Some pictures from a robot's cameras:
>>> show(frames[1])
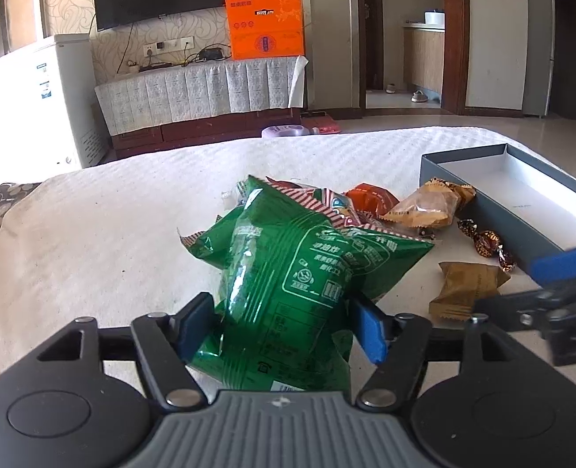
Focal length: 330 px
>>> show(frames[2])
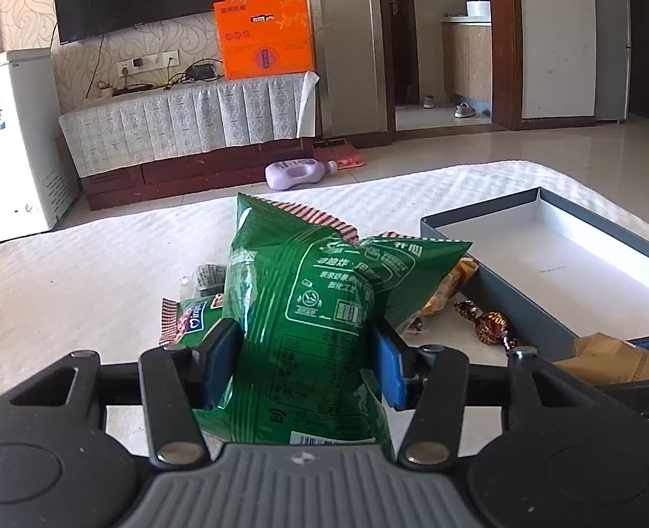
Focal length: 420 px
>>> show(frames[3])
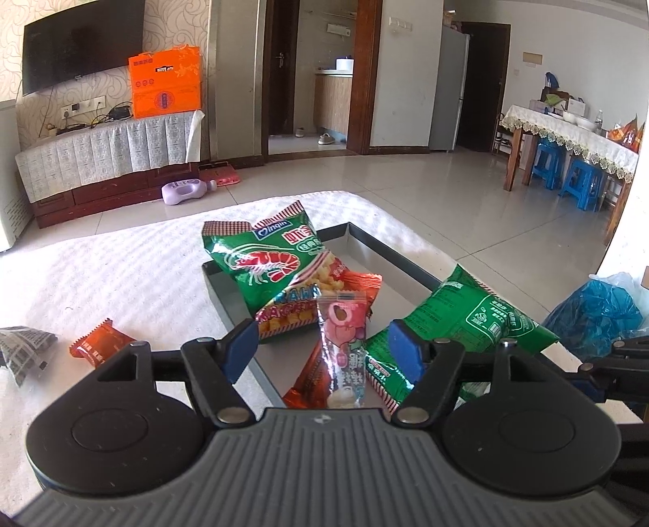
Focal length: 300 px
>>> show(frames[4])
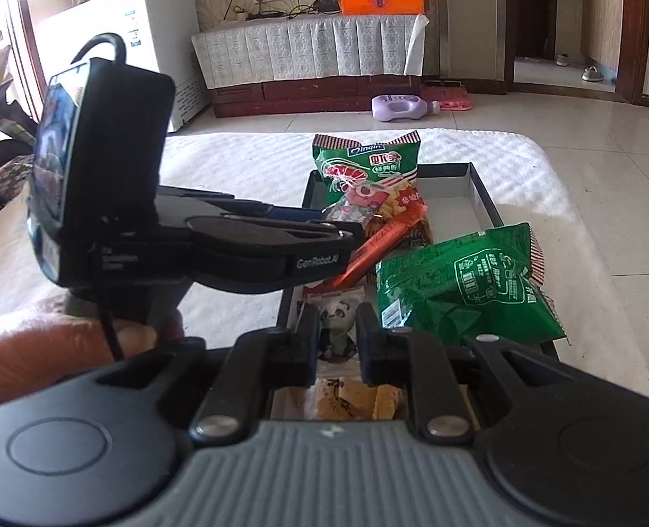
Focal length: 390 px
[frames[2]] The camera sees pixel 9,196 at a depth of 1504 mm.
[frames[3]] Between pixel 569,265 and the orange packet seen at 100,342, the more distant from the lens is pixel 569,265.
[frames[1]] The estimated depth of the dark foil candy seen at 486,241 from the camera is 261 mm.
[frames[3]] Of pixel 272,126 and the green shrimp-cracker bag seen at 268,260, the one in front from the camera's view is the green shrimp-cracker bag seen at 268,260.
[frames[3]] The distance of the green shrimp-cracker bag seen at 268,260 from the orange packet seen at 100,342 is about 160 mm.
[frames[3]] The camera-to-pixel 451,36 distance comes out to 2512 mm.
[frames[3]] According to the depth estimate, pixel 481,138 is 3837 mm from the camera.
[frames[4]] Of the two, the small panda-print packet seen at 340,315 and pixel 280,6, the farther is pixel 280,6.
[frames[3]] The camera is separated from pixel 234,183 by 1898 mm.
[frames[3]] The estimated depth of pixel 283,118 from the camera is 3428 mm.
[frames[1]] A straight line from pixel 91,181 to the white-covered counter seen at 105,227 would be 174 mm long.
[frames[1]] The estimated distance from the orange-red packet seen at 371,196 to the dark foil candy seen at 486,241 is 119 mm.
